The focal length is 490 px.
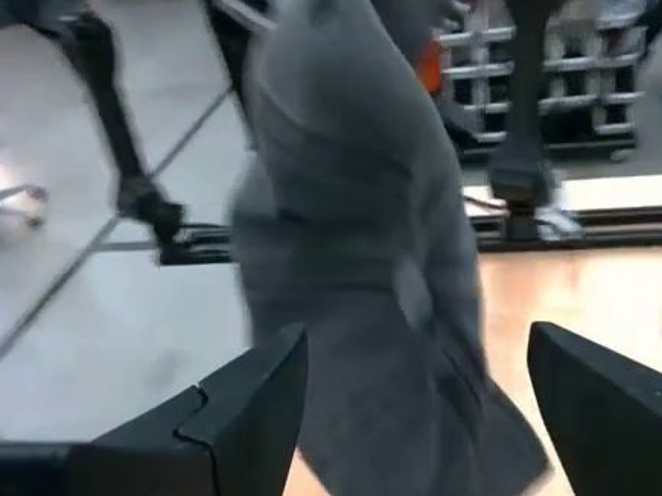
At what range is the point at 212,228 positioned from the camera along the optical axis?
962 mm

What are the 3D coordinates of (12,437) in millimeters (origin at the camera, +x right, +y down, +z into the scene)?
(-1175, 704, 1893)

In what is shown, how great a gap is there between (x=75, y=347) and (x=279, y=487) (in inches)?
95.66

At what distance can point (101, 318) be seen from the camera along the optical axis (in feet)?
7.685

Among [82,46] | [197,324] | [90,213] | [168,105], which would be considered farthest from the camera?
[168,105]

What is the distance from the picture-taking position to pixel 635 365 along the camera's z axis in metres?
0.078

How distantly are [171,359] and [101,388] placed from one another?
279mm

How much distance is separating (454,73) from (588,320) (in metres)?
1.903

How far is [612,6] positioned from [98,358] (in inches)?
102.66

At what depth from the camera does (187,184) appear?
3200 millimetres

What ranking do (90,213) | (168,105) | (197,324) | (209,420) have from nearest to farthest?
(209,420) → (197,324) → (90,213) → (168,105)

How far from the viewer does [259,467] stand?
7.5 centimetres

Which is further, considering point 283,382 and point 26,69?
point 26,69

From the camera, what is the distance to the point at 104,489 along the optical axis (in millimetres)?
40

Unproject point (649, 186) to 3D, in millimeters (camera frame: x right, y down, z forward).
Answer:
(543, -106, 800)

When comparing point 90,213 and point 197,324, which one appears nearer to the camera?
point 197,324

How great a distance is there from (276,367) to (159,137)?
13.444 ft

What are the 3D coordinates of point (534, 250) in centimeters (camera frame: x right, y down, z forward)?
(32.2, 0.4, 75.3)

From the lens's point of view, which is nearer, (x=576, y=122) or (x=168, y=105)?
(x=576, y=122)

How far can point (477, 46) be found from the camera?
7.183ft

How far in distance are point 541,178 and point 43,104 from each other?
17.765 feet

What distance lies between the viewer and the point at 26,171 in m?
3.903

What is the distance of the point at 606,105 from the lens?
223.9 centimetres
